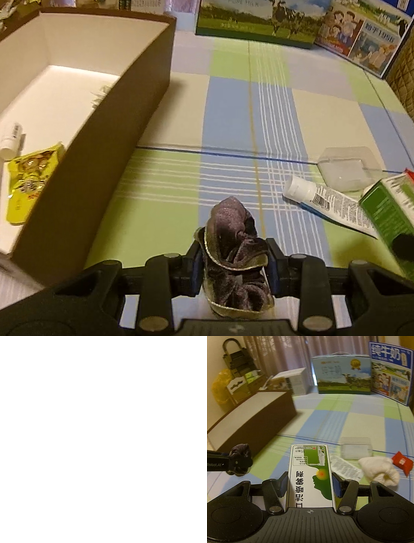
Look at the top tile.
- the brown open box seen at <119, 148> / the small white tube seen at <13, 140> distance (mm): 155
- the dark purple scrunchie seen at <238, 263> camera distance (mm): 128
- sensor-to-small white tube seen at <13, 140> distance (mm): 291
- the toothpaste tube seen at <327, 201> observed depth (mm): 304
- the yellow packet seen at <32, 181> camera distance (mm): 269
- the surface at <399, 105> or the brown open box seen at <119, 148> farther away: surface at <399, 105>
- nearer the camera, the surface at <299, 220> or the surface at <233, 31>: surface at <299, 220>
